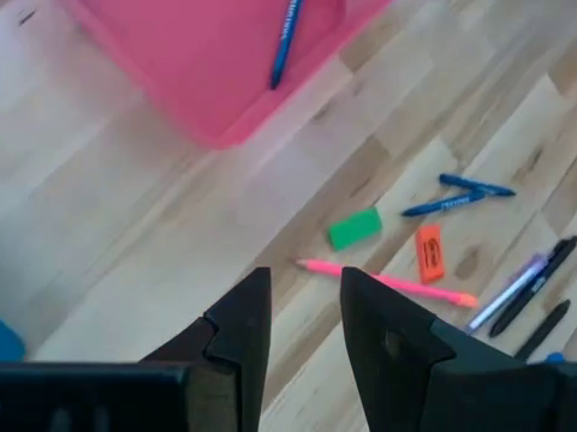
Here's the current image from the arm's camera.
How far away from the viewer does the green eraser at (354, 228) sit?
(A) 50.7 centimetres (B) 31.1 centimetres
B
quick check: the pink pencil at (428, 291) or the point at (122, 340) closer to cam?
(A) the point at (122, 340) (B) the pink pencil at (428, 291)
A
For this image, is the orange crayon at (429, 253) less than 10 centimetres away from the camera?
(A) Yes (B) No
B
